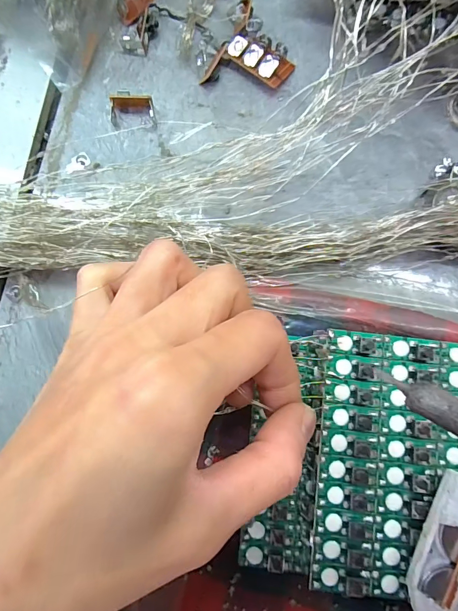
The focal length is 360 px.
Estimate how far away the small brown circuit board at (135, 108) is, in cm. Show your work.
Endpoints: (110, 110), (154, 110)
Physical size ≈ 2.3 cm
Size in the image = 154 − 110 = 44 px
Distance = focal length × physical size ÷ size in the image = 360 × 2.3 ÷ 44 = 18.8 cm
